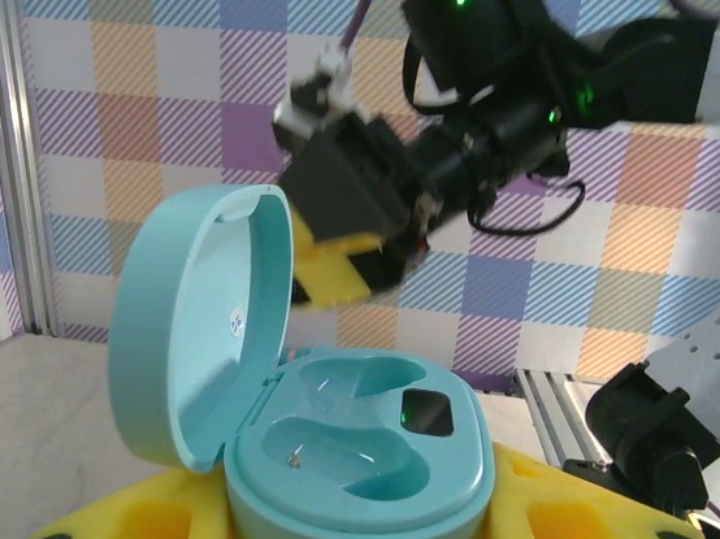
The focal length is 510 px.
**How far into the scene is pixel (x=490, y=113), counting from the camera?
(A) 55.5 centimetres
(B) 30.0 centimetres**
(B)

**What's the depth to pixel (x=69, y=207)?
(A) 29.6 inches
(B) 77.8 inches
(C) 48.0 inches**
(A)

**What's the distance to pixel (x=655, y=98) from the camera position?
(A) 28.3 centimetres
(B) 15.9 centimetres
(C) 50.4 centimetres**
(A)

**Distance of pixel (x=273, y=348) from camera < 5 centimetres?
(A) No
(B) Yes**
(A)

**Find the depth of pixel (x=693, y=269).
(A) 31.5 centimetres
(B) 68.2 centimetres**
(B)

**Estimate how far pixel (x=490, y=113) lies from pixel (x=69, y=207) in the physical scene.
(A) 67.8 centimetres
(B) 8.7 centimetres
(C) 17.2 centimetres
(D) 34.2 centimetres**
(A)

